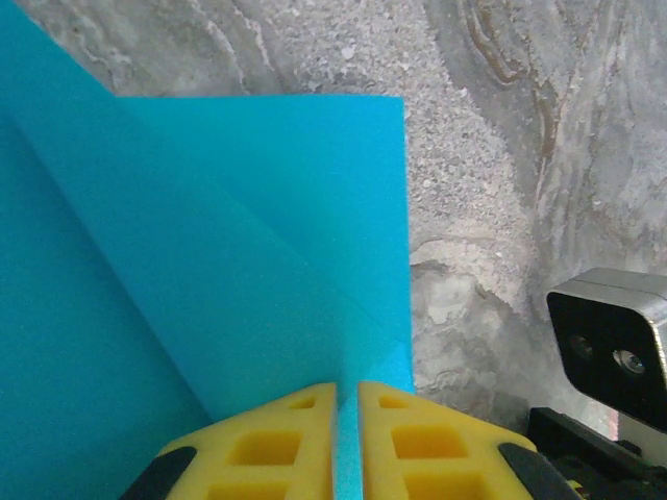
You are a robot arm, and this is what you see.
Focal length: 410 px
The spot at 388,221 is how far from the camera? A rough figure will do.
Approximately 10 cm

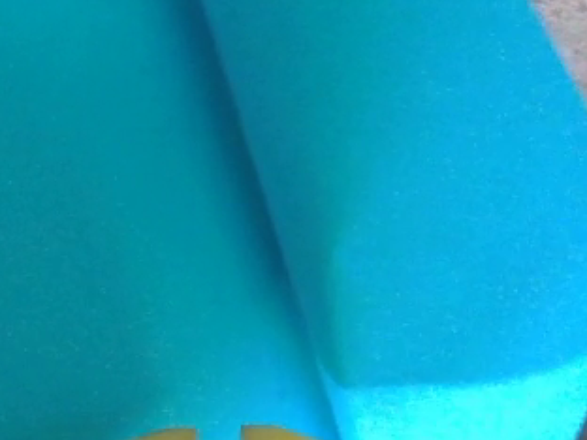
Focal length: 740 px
The spot at 234,303 is how far from the camera? A rough figure will do.
Approximately 11 cm

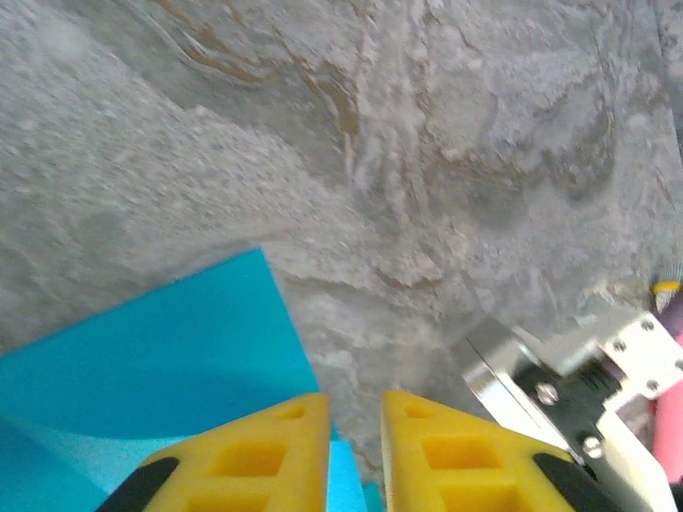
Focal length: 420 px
The spot at 107,237 is how far from the camera? A rough figure will do.
Approximately 12 cm

